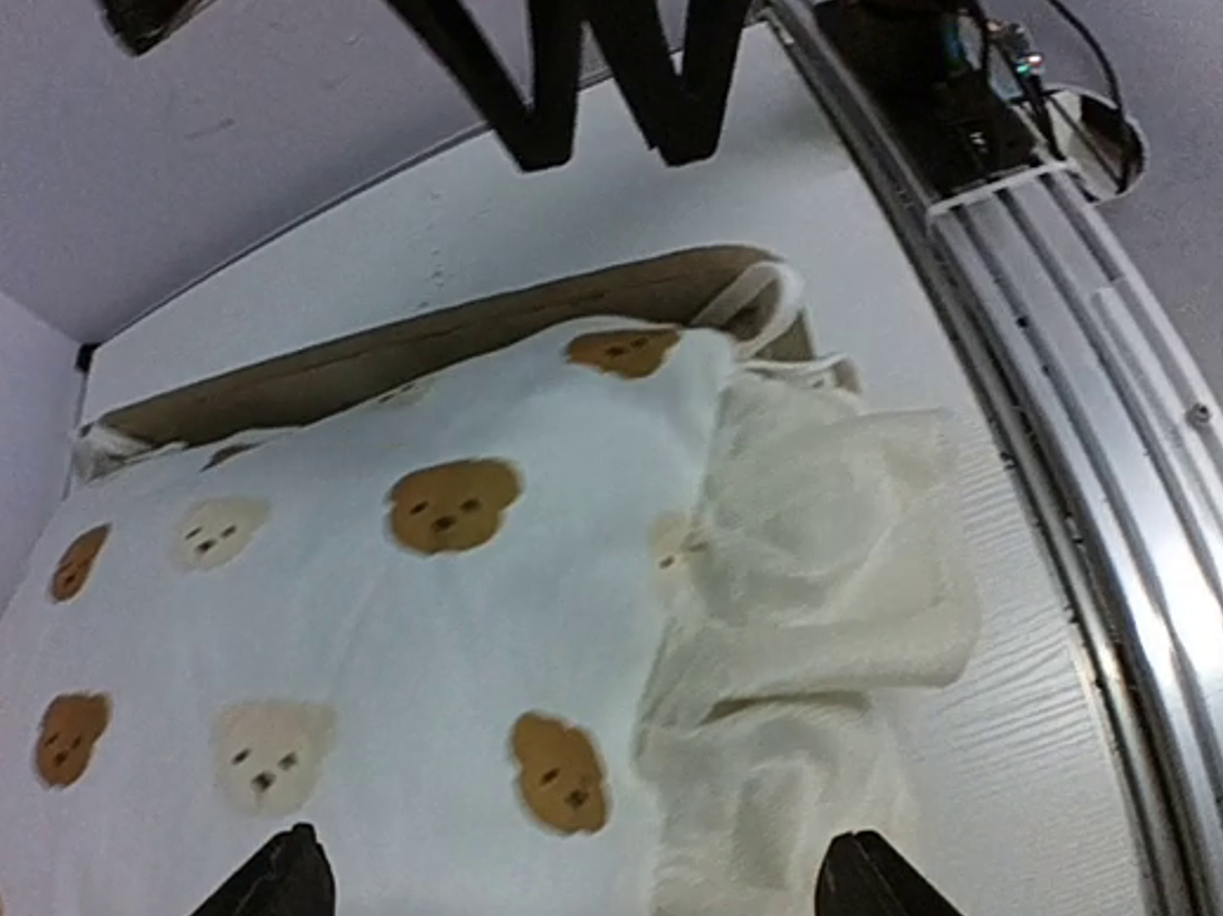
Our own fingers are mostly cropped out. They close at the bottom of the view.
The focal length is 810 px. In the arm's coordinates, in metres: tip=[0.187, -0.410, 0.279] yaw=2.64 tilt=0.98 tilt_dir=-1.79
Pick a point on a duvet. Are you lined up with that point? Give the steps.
Duvet: pixel (390, 624)
Going straight down, the gripper lands at: (768, 862)
Offset right in the picture ≈ -0.082 m
Offset up in the picture ≈ 0.061 m
Picture right, in the arm's axes = (cos(yaw), sin(yaw)) = (cos(2.64), sin(2.64)) = (-0.877, 0.481)
Picture up, in the arm's axes = (-sin(yaw), cos(yaw)) = (-0.481, -0.877)
Move = offset right * picture right + offset up * picture up = -0.082 * (-0.877, 0.481) + 0.061 * (-0.481, -0.877) = (0.043, -0.093) m
Target = tip + move = (0.187, -0.410) + (0.043, -0.093) = (0.230, -0.503) m
Distance to move = sqrt(0.043^2 + (-0.093)^2) = 0.102 m
Lined up (within 0.02 m)? 0.102 >= 0.02, so no
